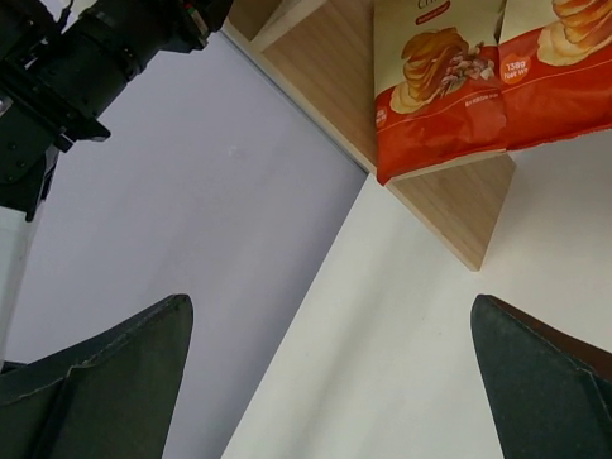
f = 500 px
what's the real distance the cassava bags at (444, 73) to the spot at (567, 28)
A rough figure will do. Tell me briefly. Answer: Approximately 136 mm.
Give the 3D distance separating the spot at (387, 95) and the spot at (357, 105). A rough figure will do. Tell me briefly. Answer: 39 mm or so.
Between the spot at (256, 139) and the spot at (220, 68), what's the distance? A rough figure will do. Tell me briefly. Answer: Somewhere around 150 mm.
In three-dimensional space, how far apart are the spot at (95, 233) and the spot at (247, 4)? A rough figure will do. Tell me briefly. Answer: roughly 492 mm
From the camera, how far is the cassava bags at (444, 73)? A rough figure will do. Tell me briefly. Answer: 496 mm, roughly.
Judge whether the spot at (357, 105) lies more than 900 mm away from the camera. Write 1 for yes and 0 for no. Answer: 0
